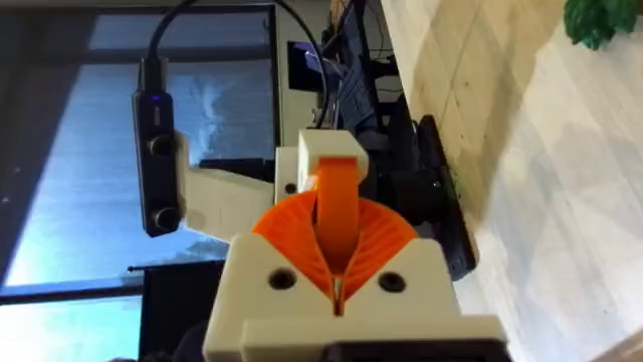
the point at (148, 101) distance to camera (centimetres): 28.1
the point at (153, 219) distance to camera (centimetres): 30.1
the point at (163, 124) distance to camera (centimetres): 28.8
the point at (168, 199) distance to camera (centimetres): 30.1
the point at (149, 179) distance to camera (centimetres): 29.3
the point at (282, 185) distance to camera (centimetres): 29.2
